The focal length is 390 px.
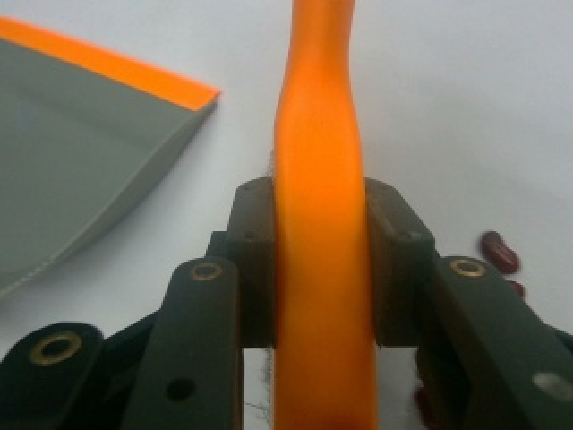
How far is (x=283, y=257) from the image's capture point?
0.281 feet

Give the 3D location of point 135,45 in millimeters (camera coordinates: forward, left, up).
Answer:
(208, 82, 91)

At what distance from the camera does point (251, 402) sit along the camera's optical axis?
0.476ft

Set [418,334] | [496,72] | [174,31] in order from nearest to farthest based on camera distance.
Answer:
[418,334] → [496,72] → [174,31]

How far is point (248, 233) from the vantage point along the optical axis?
0.260 ft

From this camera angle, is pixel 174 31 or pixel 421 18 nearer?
pixel 421 18

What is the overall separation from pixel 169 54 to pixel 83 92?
0.162 feet

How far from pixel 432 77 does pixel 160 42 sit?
0.14 m

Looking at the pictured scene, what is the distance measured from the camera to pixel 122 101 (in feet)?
0.63

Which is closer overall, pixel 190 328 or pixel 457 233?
pixel 190 328

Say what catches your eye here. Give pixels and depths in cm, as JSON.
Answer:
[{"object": "brush", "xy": [321, 223], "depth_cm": 8.6}]

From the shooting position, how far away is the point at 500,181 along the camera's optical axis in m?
0.14

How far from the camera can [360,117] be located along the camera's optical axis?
16.3 centimetres

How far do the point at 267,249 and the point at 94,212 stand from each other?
0.461ft

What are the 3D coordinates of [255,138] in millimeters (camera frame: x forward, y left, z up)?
(174, 14, 34)

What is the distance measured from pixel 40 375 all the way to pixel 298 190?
0.06 meters

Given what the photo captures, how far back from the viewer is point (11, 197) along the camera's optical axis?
201 mm

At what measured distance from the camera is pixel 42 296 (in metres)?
0.18
